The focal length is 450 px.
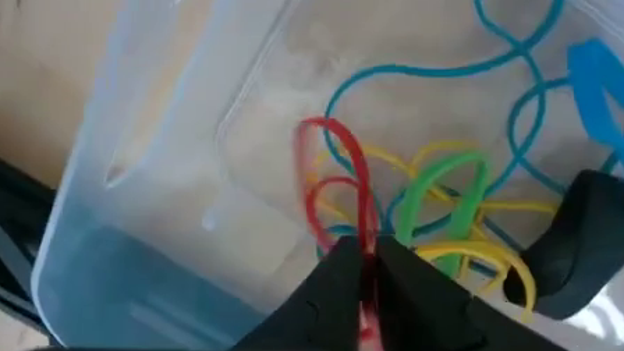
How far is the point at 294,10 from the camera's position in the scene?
5.42 inches

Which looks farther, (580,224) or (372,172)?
(372,172)

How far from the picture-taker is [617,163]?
135 mm

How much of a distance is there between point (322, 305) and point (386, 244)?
3.3 cm

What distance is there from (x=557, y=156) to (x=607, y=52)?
0.037 metres

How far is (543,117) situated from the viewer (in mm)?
138

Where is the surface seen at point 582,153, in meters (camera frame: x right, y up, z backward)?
(0.085, 0.007, -0.141)

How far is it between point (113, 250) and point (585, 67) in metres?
0.187

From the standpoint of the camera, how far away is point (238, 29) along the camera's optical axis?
5.69 inches

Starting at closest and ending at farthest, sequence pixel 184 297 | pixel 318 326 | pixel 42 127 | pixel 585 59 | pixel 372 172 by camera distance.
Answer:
pixel 318 326
pixel 585 59
pixel 372 172
pixel 42 127
pixel 184 297

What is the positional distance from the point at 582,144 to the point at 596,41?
3.4 cm

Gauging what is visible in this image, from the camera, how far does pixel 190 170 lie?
17.6cm

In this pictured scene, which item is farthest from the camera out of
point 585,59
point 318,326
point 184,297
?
point 184,297

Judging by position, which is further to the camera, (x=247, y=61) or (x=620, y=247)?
(x=247, y=61)

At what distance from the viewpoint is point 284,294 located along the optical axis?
200 mm

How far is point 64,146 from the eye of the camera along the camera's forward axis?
184mm

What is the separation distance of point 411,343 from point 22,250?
0.567 ft

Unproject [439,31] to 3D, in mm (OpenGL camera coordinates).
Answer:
(37, 42, -132)

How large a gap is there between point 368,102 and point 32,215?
0.484 ft

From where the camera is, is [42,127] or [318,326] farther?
[42,127]

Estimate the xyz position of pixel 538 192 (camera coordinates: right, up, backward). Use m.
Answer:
(0.074, -0.006, -0.148)

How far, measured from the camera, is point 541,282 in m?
0.136

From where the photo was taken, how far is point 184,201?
0.185 metres
